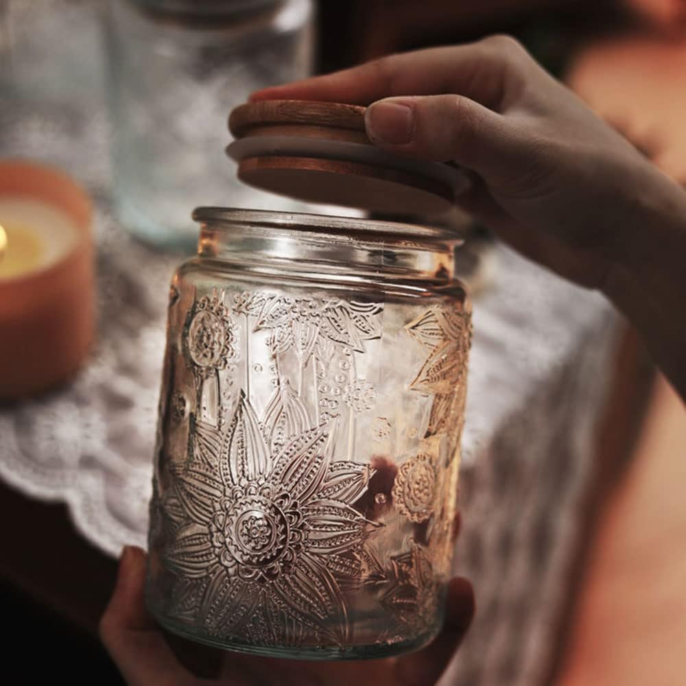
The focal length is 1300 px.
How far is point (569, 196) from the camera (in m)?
0.513
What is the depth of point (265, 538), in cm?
43.9
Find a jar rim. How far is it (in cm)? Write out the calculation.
Position in the image: (326, 223)
Opposite edges: (194, 213), (464, 241)
Apparent size = sqrt((464 - 194)^2 + (241 - 213)^2) = 271 px
Physical size: about 9.2 cm
Depth = focal length * physical size / apparent size = 1300 * 9.2 / 271 = 44.1 cm
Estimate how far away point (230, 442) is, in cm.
44.4
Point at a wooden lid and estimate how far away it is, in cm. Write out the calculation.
Position in the image: (333, 160)
Opposite edges: (230, 127), (454, 197)
Apparent size = sqrt((454 - 230)^2 + (197 - 127)^2) = 235 px
Physical size: about 8.3 cm
Depth = focal length * physical size / apparent size = 1300 * 8.3 / 235 = 45.9 cm
